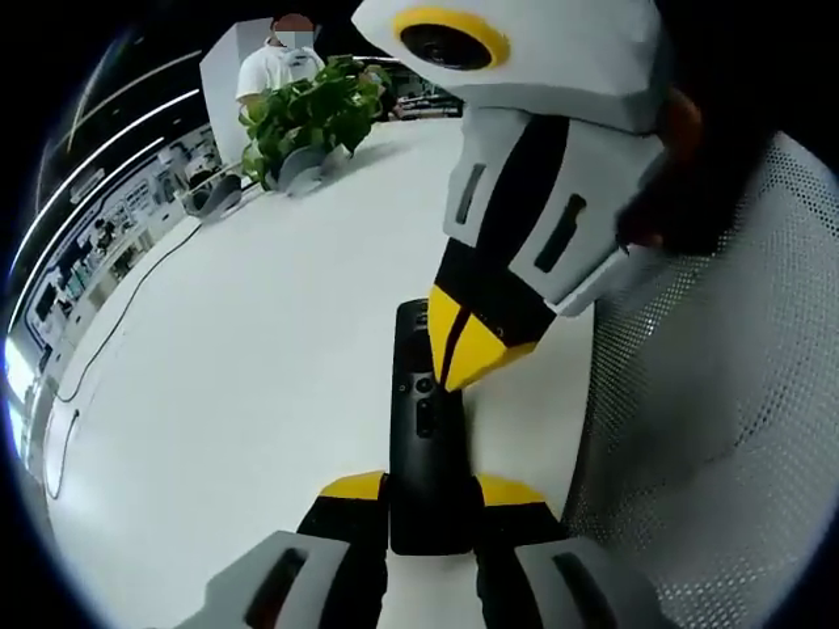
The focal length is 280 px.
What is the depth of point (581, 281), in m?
0.071
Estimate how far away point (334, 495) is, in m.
0.083
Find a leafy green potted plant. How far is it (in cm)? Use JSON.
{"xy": [302, 121], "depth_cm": 38.2}
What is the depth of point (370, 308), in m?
0.204
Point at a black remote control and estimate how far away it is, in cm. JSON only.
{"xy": [433, 488], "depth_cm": 10.3}
